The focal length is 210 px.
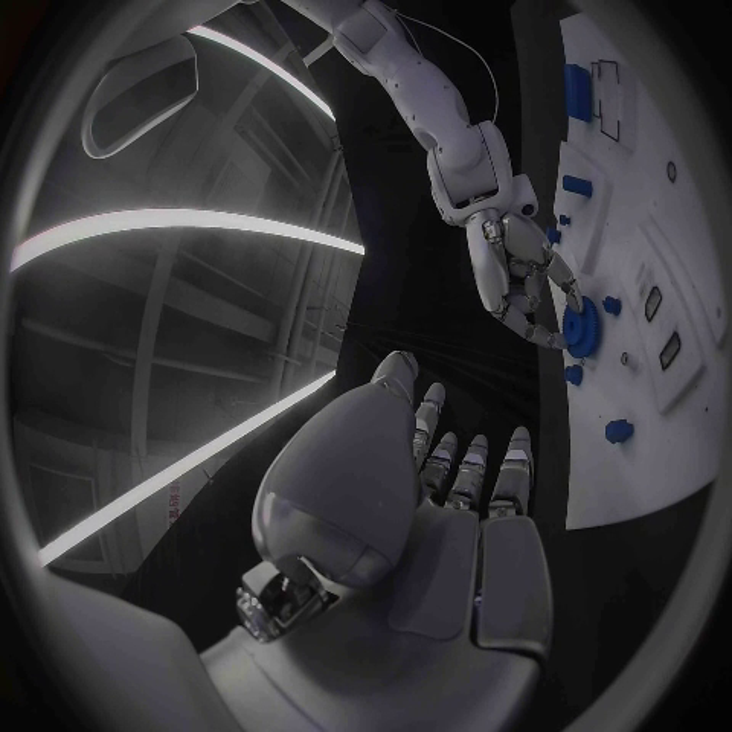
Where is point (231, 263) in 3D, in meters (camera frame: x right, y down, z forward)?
(-1.447, -0.864, 1.784)

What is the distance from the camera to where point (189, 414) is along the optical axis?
172.6cm

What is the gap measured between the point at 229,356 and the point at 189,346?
0.439 m

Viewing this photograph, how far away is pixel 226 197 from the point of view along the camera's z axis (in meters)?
1.610

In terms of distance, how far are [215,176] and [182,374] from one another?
1.692 metres

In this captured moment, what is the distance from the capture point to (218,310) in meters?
1.637

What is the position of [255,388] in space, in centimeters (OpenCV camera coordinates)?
(-136.7, 20.7, 226.1)

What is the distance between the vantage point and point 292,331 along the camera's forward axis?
211.2 centimetres

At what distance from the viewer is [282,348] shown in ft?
6.652

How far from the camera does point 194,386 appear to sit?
1.751 metres

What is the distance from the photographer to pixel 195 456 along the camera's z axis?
1089mm

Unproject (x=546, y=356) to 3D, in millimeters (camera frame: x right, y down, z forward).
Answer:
(292, -14, 269)

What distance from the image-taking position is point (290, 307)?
2.050 m

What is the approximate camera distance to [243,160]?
5.378ft
